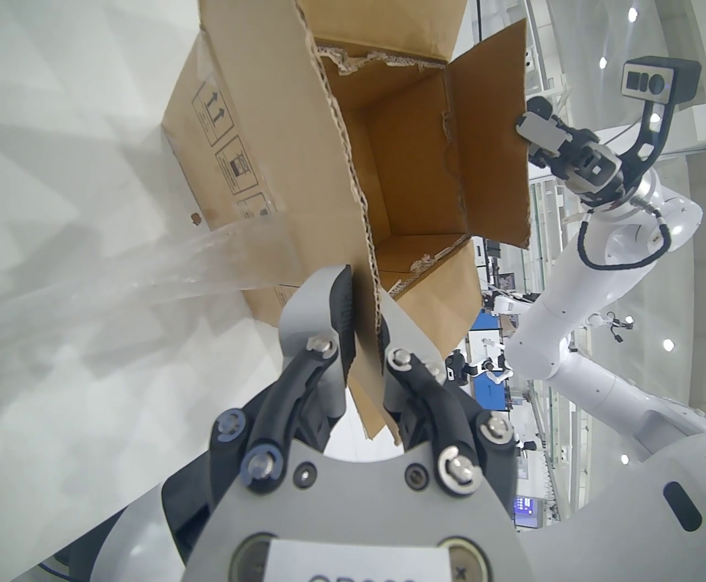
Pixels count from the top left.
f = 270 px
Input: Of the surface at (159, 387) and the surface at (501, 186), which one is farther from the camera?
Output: The farther one is the surface at (501, 186).
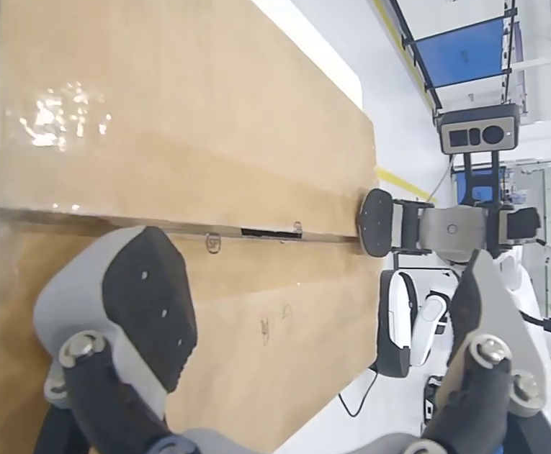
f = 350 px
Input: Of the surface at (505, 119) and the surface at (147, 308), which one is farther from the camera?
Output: The farther one is the surface at (505, 119).
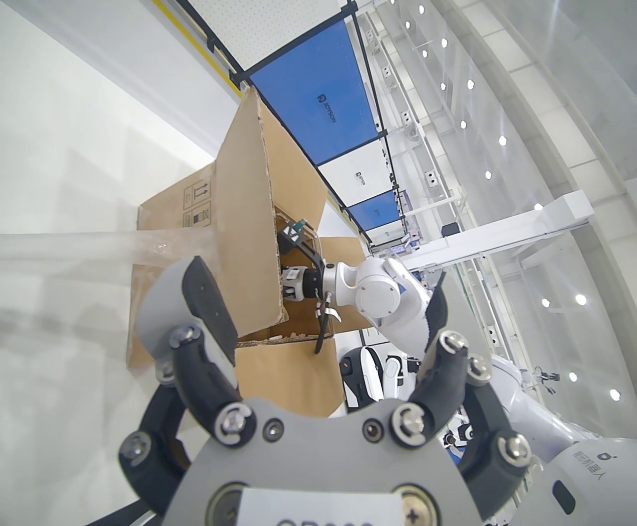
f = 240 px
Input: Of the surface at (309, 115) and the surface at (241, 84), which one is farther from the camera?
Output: The farther one is the surface at (309, 115).
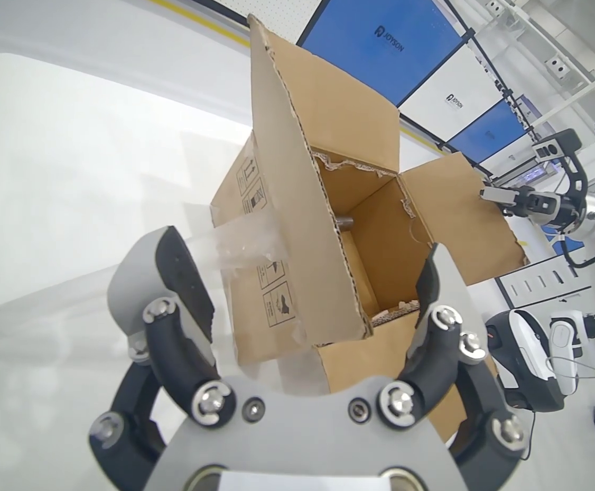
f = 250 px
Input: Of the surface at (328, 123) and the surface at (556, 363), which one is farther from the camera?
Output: The farther one is the surface at (556, 363).
